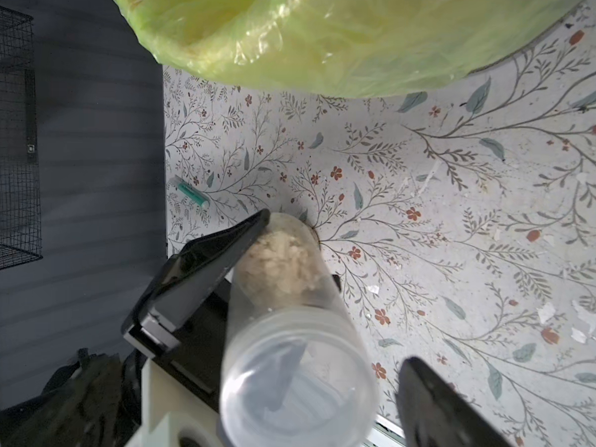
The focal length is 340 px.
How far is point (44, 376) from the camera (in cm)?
68.6
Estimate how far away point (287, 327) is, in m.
0.11
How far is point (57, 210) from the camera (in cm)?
67.9
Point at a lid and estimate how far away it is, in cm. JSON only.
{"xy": [324, 419], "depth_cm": 10.9}
